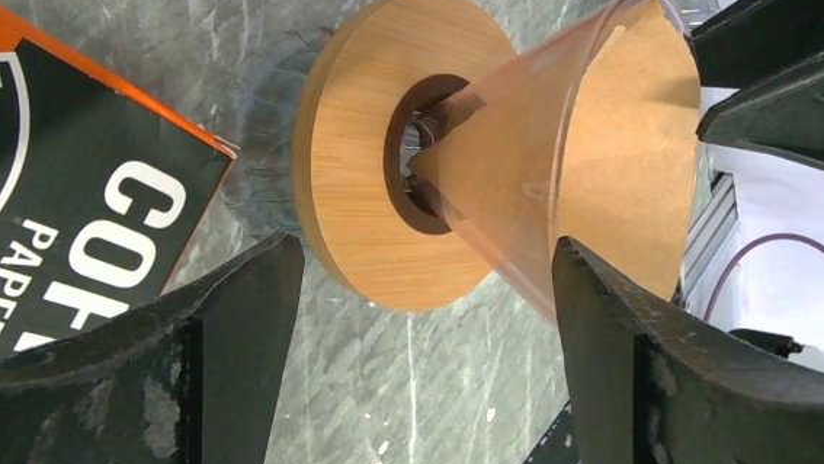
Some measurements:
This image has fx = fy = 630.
The box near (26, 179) — left of the gripper or not?
A) Yes
B) No
Answer: A) Yes
What's the approach distance from the fingertips to the box?
A) 1cm
B) 3cm
Answer: B) 3cm
